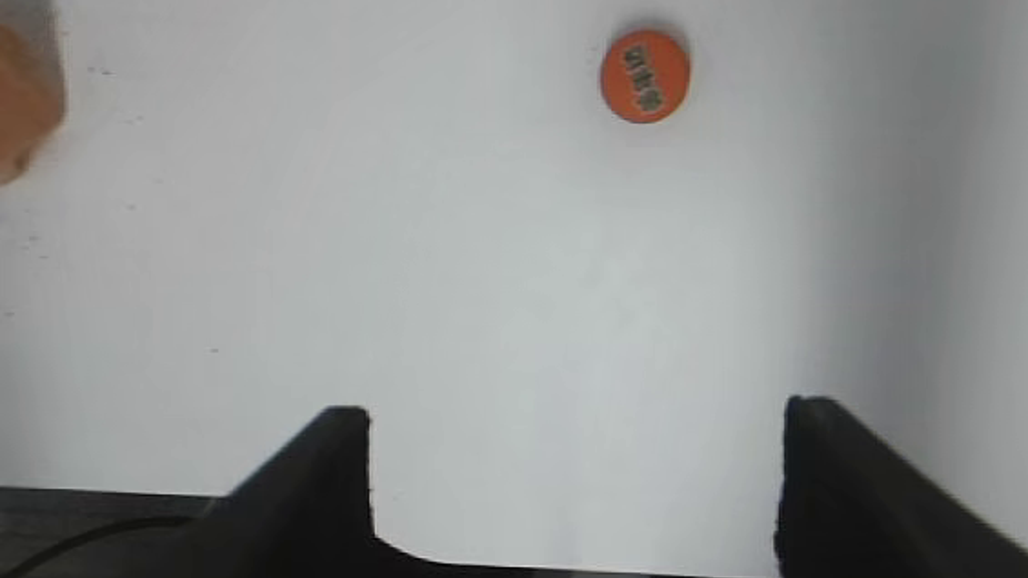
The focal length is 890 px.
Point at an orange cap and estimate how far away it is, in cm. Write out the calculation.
Pixel: (645, 77)
Opposite edges: (645, 29), (645, 122)
Span in the image = 122 - 29 = 93 px
True span ≈ 2.8 cm
Distance from the camera = focal length · true span / span in the image = 890 · 2.8 / 93 = 26.8 cm
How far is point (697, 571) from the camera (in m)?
0.332
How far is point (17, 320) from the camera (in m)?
0.343
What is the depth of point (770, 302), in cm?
30.1
